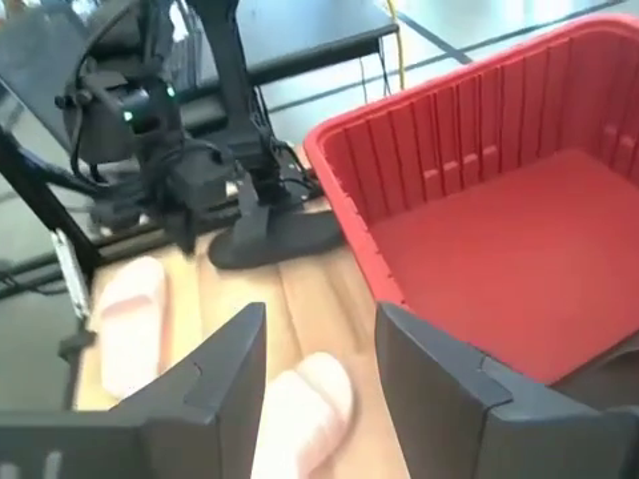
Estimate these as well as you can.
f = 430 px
Checking the point at (261, 270) against the point at (119, 208), the one with less depth is the point at (119, 208).
The range from the camera to the point at (511, 81) is sixty-one centimetres.
The camera sees the point at (345, 309) at a depth of sixty-two centimetres.
The distance from the camera to the point at (511, 273) is sixty centimetres.
Going straight from the point at (345, 309) to the point at (570, 373) covers twenty-eight centimetres.
The estimated depth of the point at (591, 124) from the camera is sixty-seven centimetres.
